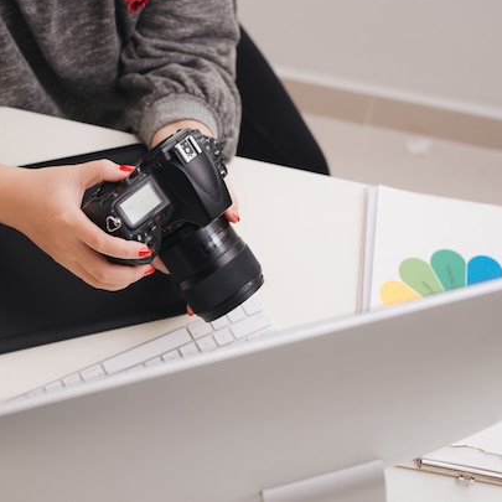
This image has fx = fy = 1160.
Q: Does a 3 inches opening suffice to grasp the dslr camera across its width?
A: no
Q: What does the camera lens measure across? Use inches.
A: 3.1 inches
